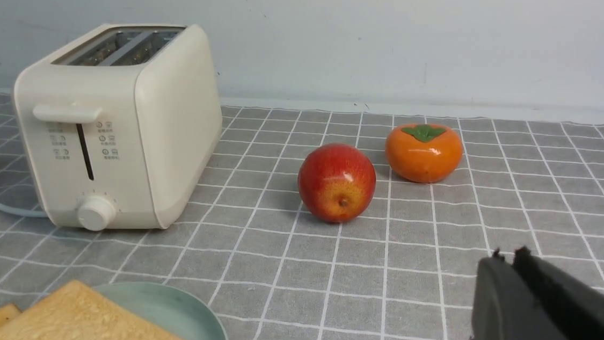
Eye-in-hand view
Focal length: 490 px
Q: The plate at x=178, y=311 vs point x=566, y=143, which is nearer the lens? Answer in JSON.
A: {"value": "plate at x=178, y=311"}
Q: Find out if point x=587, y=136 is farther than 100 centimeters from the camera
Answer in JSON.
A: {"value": false}
